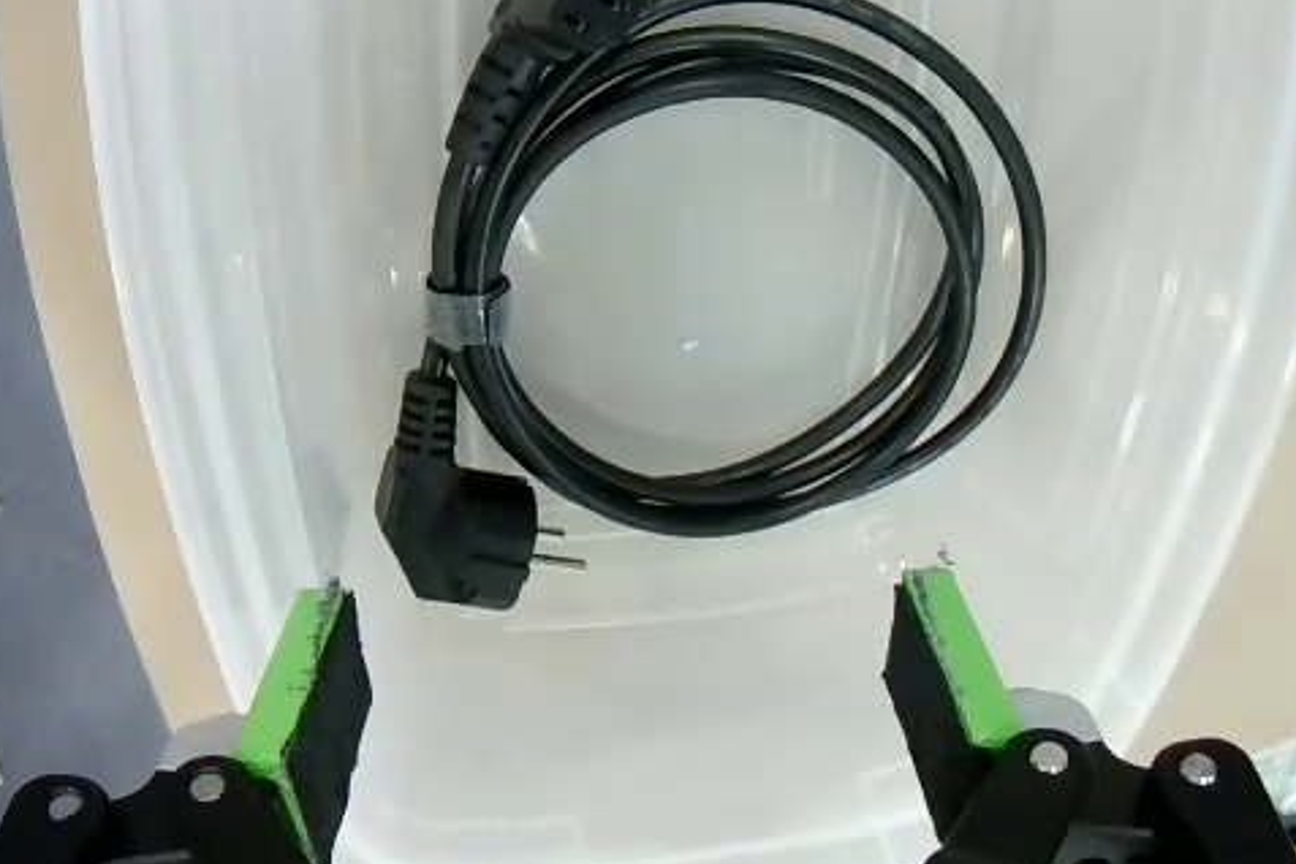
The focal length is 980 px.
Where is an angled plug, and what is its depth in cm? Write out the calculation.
Location: (449, 528)
Endpoints: (382, 477), (537, 507)
Apparent size = sqrt((537 - 382)^2 + (507 - 477)^2) = 158 px
True size: about 4.0 cm
Depth = focal length * true size / apparent size = 980 * 4.0 / 158 = 24.8 cm
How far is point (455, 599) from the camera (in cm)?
24.6
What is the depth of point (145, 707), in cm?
139.6
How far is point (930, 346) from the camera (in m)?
0.265
